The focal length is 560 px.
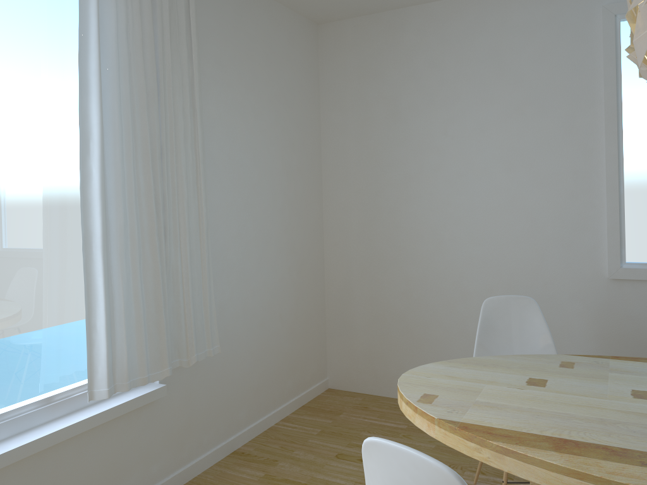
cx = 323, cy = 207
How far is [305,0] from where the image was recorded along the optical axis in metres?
3.65

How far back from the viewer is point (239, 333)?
3.22 m

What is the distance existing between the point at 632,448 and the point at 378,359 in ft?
8.52

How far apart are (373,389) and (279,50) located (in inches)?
96.2

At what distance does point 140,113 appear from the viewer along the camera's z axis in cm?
248

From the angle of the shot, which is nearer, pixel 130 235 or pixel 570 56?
pixel 130 235

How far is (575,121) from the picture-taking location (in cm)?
334

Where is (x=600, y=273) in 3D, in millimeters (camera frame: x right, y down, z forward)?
(1631, 392, 3292)

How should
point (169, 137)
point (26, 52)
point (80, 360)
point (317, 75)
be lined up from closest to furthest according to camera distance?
point (26, 52), point (80, 360), point (169, 137), point (317, 75)

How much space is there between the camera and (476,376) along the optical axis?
81.5 inches

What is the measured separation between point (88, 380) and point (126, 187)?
801 mm

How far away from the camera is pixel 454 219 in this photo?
3692 mm

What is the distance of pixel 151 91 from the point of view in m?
2.53

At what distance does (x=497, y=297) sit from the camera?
276 centimetres

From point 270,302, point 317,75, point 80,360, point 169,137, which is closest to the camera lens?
point 80,360

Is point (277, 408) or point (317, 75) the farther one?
point (317, 75)

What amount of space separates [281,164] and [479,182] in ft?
4.23

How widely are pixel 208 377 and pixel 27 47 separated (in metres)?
1.81

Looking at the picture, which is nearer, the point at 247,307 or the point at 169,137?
the point at 169,137

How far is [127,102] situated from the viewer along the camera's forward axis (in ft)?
7.90

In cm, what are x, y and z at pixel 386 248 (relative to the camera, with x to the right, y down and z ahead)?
(45, 29, 392)

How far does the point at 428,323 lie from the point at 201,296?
65.9 inches

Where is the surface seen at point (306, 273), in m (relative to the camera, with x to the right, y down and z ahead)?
(-0.12, 0.46, 3.91)
